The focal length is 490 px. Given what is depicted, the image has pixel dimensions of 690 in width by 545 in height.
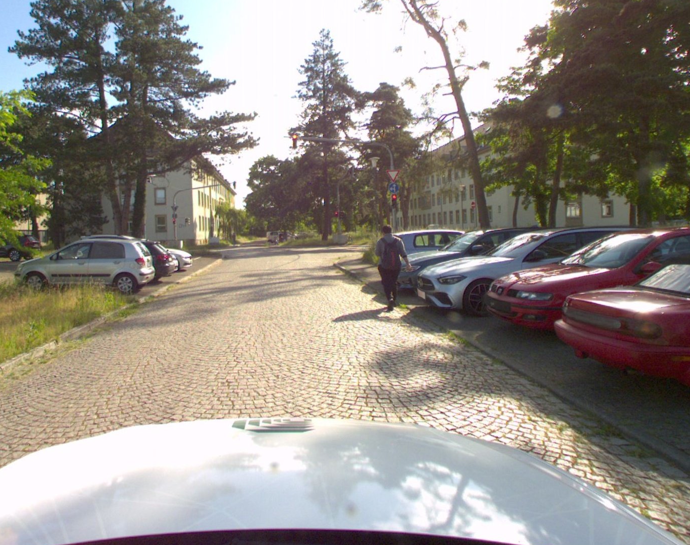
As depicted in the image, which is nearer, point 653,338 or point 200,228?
point 653,338

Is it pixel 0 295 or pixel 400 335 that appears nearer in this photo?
pixel 400 335

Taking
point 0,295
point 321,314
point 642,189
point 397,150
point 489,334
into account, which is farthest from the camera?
point 397,150

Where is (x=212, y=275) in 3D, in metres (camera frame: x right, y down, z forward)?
(-5.21, 0.12, 18.33)

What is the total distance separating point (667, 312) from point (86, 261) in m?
12.3

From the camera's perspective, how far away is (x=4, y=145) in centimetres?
1322

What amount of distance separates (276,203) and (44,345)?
61.6 meters

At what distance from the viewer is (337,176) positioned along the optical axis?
57.1 meters

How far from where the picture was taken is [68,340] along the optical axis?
7174 mm

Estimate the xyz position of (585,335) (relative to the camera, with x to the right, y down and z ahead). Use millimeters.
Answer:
(2223, 571, 5176)

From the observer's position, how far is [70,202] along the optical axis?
57113 millimetres

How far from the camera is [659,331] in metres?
4.65

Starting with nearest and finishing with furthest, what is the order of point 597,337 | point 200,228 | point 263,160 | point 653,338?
point 653,338 < point 597,337 < point 200,228 < point 263,160

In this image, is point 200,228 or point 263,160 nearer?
point 200,228

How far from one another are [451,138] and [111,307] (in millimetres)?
28701

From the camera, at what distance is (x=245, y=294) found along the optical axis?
477 inches

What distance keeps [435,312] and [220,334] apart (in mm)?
4275

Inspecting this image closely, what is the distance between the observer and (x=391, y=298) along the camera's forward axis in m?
10.5

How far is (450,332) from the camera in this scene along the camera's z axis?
781 cm

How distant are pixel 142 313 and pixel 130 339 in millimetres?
3086

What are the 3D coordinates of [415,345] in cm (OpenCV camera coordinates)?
(88, 95, 690)

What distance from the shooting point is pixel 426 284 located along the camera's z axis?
31.4 feet

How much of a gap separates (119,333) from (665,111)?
1502 cm
